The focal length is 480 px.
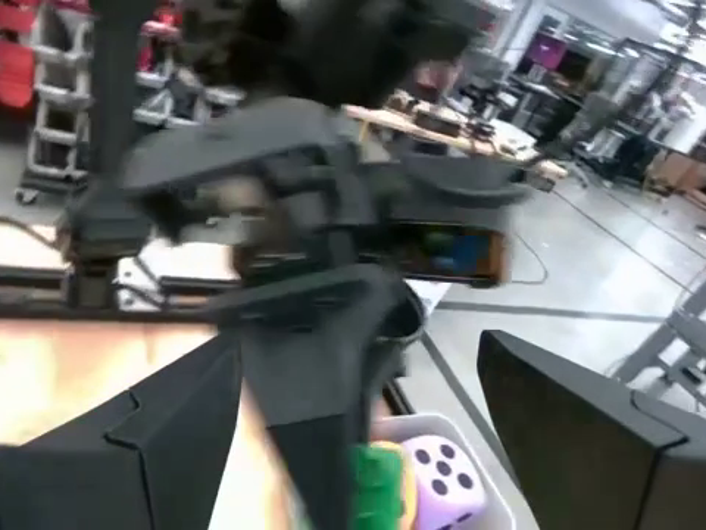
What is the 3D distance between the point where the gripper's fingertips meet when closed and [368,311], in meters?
0.05

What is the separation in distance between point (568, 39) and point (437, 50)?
19.784ft

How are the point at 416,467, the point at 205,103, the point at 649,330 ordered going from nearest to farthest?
the point at 416,467, the point at 205,103, the point at 649,330

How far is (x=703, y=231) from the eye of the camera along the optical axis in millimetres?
5516

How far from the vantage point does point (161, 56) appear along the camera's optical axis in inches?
71.81

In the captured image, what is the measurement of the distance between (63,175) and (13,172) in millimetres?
241

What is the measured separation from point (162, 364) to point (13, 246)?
10.12 inches

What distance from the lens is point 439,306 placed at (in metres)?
2.56

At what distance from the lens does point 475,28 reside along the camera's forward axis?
0.19 metres

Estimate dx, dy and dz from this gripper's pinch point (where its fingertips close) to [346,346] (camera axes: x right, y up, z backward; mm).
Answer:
(-4, -6, -38)

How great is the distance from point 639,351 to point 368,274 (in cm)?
280.8

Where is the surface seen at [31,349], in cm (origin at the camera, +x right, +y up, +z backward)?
(-34.4, -9.0, -47.5)

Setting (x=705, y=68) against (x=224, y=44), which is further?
(x=705, y=68)

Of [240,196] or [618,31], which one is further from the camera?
[618,31]

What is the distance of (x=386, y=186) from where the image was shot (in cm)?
19.4

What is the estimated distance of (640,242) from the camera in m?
5.07

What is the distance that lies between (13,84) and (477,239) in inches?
101.84

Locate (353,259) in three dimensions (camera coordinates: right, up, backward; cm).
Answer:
(0.0, 0.2, -15.4)

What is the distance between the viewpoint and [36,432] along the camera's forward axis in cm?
41.3

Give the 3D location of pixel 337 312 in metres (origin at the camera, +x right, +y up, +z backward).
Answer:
(-0.005, -0.015, -0.151)

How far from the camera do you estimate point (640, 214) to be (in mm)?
5708

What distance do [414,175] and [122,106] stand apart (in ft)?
1.17

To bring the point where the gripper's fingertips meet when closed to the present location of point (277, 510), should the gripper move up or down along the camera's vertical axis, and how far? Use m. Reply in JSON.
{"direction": "down", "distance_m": 0.219}

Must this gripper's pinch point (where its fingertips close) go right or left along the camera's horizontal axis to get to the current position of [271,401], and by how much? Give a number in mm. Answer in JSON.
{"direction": "left", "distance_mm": 27}

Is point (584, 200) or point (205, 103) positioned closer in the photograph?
point (205, 103)

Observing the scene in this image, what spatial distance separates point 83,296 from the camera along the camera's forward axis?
0.52 metres

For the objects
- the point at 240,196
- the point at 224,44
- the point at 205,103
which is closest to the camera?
the point at 240,196
